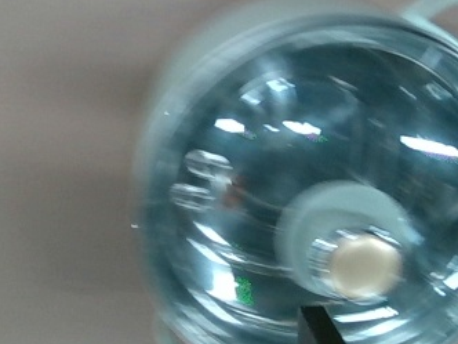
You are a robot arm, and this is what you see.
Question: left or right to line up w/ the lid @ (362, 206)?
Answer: right

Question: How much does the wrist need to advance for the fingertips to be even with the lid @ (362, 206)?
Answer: about 4.8 inches

